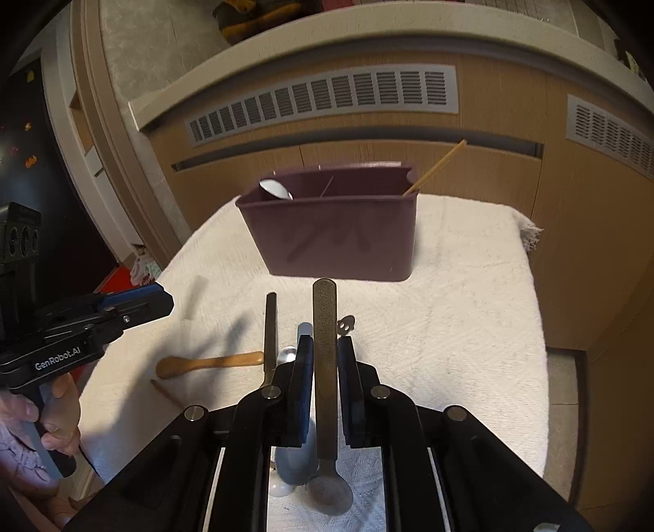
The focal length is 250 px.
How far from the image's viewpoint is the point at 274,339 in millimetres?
246

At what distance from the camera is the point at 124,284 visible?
1393 mm

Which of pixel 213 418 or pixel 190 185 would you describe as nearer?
pixel 213 418

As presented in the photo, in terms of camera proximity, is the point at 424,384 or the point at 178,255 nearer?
the point at 424,384

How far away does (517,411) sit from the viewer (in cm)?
14.1

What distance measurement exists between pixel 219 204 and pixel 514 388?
0.725 meters

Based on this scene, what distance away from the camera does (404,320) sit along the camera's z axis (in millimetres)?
234

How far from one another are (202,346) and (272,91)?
1.425 feet

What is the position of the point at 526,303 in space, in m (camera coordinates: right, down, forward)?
(0.219, 0.028, 0.208)

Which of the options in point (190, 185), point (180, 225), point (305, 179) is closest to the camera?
point (305, 179)

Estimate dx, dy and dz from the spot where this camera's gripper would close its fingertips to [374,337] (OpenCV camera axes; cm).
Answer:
(4.4, 1.9, 9.9)

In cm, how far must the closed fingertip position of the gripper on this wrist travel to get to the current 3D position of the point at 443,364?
12.6

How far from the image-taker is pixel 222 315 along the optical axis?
285 mm

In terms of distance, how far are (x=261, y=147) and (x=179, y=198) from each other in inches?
15.61

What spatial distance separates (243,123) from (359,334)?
46.5 cm

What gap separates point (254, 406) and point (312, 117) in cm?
44.8

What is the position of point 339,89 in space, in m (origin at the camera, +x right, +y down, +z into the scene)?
(0.023, -0.306, 0.327)

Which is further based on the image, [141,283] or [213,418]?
[141,283]

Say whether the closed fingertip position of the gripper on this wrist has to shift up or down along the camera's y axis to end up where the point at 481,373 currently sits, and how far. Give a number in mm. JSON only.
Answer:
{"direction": "down", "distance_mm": 46}

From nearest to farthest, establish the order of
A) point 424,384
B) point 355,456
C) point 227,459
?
point 227,459 → point 355,456 → point 424,384

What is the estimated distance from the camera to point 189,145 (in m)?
0.516

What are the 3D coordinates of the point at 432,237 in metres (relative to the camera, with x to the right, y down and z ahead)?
(0.143, -0.054, 0.313)

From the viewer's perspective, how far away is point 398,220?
0.711ft

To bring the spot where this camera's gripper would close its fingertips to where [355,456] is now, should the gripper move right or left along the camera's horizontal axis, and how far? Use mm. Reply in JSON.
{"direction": "right", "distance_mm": 21}

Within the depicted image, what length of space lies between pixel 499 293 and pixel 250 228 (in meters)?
0.287

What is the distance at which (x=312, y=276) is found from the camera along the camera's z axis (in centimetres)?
30.1

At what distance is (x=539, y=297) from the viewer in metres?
0.426
